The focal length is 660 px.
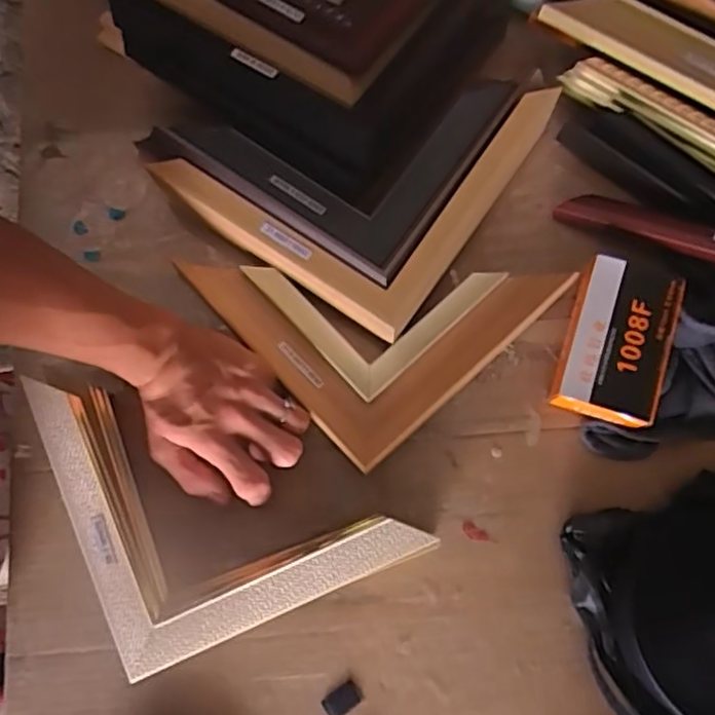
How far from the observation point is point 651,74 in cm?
45.1

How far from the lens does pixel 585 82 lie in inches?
18.38

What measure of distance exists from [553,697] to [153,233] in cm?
42.0

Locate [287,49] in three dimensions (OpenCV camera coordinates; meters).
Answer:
(-0.047, -0.204, 0.436)

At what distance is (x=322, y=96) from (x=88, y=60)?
213 mm

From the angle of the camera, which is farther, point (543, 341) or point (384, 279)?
point (543, 341)

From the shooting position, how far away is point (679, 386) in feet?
1.438

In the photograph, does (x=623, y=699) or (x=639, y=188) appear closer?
(x=623, y=699)

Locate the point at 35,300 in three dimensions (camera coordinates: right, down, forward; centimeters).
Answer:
(-15.9, -2.8, 32.4)

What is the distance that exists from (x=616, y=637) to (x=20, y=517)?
1.302 feet

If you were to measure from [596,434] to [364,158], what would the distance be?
0.242 m

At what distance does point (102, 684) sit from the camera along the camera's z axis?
0.427 metres

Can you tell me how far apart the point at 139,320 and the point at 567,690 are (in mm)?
360

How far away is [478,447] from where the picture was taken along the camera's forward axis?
0.452 meters

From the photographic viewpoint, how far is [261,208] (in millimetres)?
433

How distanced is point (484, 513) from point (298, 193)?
9.82 inches

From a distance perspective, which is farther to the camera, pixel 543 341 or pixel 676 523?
pixel 543 341

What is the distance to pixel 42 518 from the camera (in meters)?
0.444

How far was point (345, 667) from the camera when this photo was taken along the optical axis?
0.428m

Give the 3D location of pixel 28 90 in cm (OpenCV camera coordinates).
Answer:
(-25.7, -20.8, 51.2)

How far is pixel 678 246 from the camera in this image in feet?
1.474
